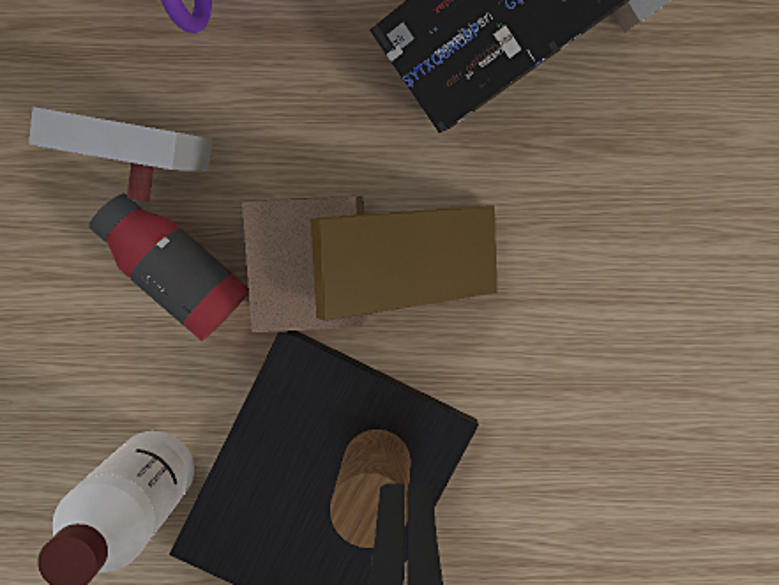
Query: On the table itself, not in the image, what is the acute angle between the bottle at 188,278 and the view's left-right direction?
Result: 42°
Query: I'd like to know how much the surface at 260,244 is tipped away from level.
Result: 0°
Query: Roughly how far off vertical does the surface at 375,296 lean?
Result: 57°
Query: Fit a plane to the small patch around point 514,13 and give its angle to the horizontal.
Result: 14°
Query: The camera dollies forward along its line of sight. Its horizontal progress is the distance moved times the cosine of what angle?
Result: 80°
